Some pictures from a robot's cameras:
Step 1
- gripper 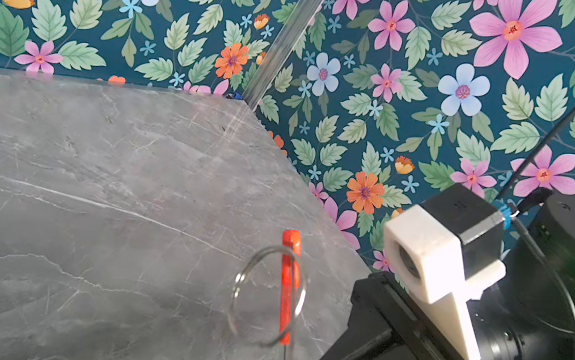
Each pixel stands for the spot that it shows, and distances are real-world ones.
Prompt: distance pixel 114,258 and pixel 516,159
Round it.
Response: ~64cm

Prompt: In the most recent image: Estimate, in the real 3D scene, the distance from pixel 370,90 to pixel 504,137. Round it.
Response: ~27cm

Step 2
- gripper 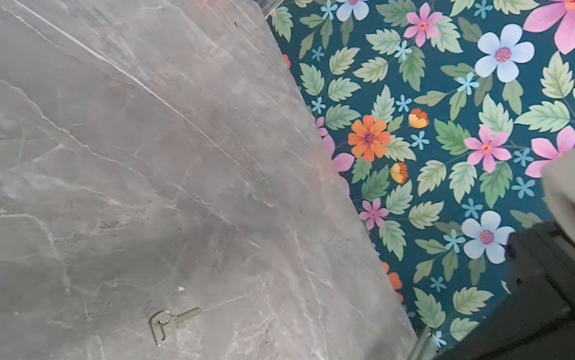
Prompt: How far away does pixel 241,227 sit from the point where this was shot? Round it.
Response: ~44cm

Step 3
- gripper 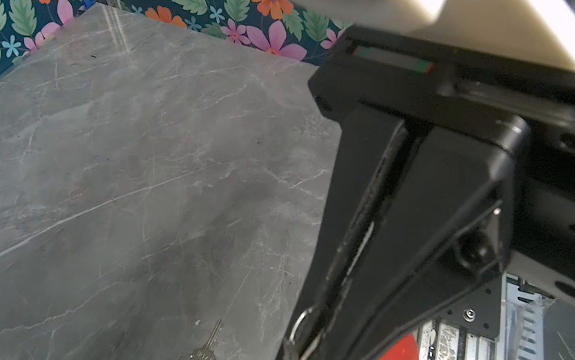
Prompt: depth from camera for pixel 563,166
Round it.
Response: ~10cm

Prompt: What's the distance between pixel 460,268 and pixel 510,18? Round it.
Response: ~7cm

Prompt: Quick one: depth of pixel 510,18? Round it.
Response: ~8cm

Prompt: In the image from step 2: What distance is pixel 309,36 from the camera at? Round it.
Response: ~83cm

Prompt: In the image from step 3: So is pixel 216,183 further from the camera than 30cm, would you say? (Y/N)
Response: Y

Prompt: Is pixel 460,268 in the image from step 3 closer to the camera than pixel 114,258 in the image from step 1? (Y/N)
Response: Y

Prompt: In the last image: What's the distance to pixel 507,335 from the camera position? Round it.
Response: ~41cm

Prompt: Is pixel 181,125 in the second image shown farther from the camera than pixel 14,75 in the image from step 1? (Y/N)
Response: N

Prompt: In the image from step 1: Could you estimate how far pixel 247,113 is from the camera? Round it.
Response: ~89cm

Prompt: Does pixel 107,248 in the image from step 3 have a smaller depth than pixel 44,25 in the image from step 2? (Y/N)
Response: N

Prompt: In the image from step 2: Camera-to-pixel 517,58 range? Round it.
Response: ~63cm

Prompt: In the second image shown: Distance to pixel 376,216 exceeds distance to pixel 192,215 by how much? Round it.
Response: ~39cm

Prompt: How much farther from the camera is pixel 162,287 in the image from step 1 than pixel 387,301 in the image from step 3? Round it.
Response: 36cm

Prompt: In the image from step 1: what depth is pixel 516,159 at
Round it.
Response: ~65cm

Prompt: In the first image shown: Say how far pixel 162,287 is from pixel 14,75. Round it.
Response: ~37cm

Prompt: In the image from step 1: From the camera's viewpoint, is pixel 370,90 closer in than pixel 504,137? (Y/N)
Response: N

